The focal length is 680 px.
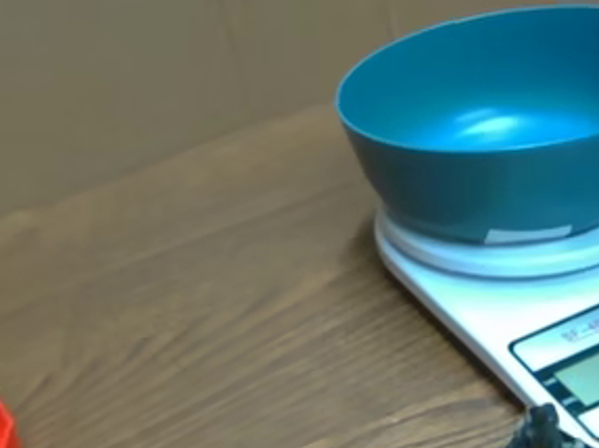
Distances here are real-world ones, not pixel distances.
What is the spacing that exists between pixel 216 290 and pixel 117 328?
65 millimetres

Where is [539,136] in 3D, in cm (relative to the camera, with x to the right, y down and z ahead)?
(13.4, -5.0, 41.1)

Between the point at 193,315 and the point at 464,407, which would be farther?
the point at 193,315

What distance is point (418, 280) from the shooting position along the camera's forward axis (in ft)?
1.17

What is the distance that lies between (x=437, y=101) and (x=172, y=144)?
0.889 feet

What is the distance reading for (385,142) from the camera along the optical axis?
31.4 centimetres

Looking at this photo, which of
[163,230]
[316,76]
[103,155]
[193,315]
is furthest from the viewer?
[316,76]

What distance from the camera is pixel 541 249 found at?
33.1 cm

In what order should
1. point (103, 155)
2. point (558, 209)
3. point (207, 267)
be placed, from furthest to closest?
point (103, 155) > point (207, 267) > point (558, 209)

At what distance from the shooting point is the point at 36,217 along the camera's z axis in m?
0.56

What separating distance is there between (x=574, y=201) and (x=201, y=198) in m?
0.29

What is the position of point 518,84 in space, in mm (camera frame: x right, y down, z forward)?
(127, -83, 423)

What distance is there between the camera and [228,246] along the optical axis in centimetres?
45.8

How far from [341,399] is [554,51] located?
234mm

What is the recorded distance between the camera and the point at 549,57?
41.3cm

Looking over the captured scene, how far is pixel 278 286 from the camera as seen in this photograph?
411 mm

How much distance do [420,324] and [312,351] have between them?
0.186ft

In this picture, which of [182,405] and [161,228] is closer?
[182,405]

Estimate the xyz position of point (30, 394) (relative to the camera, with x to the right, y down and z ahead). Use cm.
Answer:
(-15.3, 9.8, 36.8)

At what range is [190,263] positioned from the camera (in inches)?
17.71

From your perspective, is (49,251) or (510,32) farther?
(49,251)

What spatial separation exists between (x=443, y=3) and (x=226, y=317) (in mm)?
402

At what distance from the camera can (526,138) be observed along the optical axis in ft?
1.35
